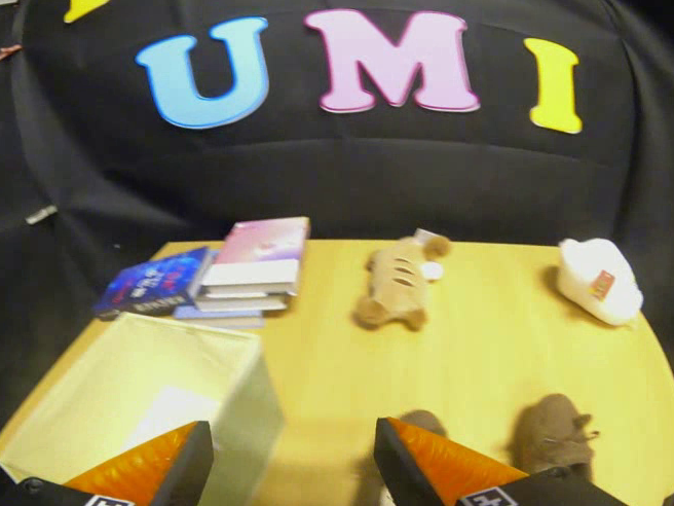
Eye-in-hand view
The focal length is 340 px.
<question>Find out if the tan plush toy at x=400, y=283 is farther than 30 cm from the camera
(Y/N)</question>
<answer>Y</answer>
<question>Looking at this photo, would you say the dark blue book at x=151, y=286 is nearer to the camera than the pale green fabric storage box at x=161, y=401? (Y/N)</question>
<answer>N</answer>
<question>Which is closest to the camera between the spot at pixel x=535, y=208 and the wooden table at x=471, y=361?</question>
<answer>Closer: the wooden table at x=471, y=361</answer>
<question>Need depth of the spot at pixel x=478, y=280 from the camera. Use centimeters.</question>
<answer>Approximately 61.9 cm.</answer>
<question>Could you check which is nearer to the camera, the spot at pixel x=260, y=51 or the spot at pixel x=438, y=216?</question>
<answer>Going with the spot at pixel x=260, y=51.</answer>
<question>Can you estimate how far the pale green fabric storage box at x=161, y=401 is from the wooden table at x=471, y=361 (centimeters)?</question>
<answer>Around 44.8 cm.</answer>
